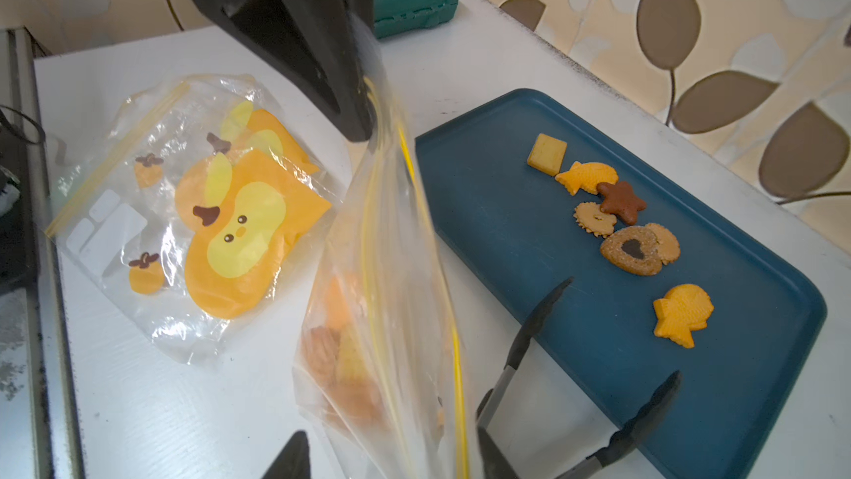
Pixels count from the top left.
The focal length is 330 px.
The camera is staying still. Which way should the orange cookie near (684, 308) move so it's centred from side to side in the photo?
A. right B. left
B
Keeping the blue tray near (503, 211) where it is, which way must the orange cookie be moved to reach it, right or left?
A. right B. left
B
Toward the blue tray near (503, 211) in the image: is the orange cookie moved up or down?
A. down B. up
B
